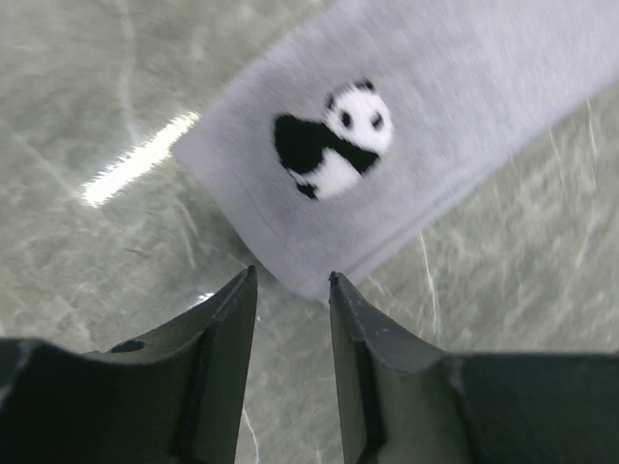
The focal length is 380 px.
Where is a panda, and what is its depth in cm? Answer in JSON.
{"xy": [327, 154], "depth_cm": 20.3}
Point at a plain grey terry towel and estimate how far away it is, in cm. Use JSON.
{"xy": [383, 106], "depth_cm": 21.1}
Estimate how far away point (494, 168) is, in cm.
23.5
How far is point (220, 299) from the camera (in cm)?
11.1
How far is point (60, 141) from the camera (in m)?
0.179
